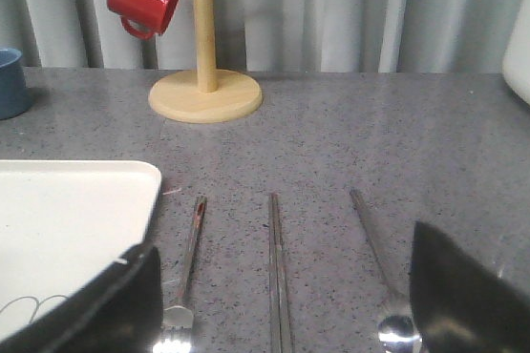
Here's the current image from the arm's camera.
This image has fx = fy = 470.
Counting only the direction the gripper points, the fork @ (182, 290) is ahead of the jaw tips by 0.191 m.
The separation between the fingertips and the tray @ (53, 233) measures 0.342 m.
To bring the jaws onto the fork @ (182, 290) vertically in the wrist view, the gripper should travel 0.152 m down.
For the fingers to line up with the fork @ (182, 290), the hand should shift 0.076 m to the left.
